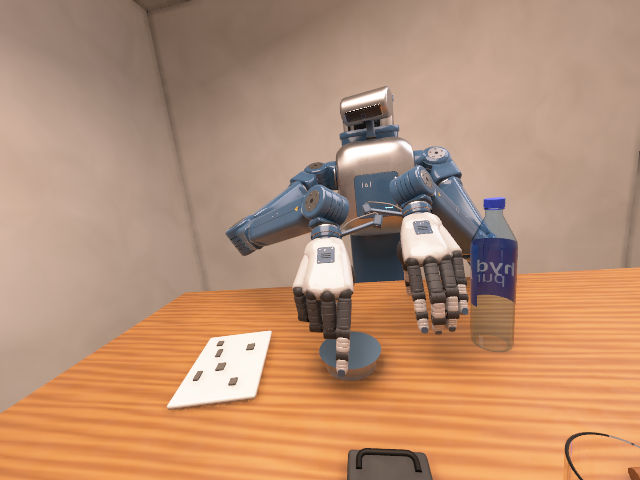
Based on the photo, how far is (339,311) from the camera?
44.5 cm

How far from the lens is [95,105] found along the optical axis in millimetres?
1714

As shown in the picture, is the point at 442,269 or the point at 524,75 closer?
the point at 442,269

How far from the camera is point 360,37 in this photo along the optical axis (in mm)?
2054

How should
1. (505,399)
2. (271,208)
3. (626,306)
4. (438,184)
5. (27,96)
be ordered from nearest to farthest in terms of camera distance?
1. (505,399)
2. (626,306)
3. (271,208)
4. (438,184)
5. (27,96)

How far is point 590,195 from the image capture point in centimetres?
207.8

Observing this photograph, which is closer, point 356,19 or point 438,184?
point 438,184

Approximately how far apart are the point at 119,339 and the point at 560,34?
3.07m

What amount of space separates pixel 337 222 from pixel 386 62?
2.06 meters

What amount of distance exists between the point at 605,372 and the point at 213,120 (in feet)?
8.83

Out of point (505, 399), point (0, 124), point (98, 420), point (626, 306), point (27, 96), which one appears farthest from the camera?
point (27, 96)

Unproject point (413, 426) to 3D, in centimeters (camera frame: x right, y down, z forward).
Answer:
(13.8, 27.4, 39.1)

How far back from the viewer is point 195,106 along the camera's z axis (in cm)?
233.9

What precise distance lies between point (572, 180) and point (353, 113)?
2074 millimetres

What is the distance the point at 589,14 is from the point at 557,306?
8.024 feet

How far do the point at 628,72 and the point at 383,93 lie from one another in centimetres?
220.5

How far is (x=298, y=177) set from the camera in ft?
3.73

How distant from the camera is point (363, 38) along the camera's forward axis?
2.05 metres

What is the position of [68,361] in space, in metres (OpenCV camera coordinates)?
(-1.365, 0.659, 1.443)

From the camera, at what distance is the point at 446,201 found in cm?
66.6

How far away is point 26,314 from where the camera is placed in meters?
1.28

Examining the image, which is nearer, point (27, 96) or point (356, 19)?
point (27, 96)

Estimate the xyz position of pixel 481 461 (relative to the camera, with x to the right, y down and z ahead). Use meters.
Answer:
(0.203, 0.279, 0.335)
